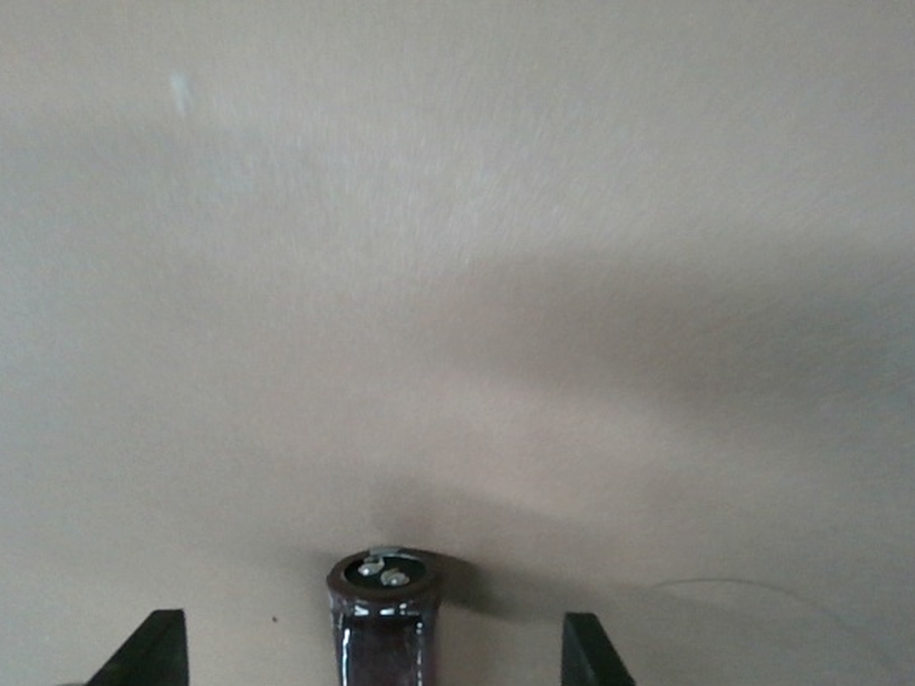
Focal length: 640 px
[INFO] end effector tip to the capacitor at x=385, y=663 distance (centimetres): 1.0
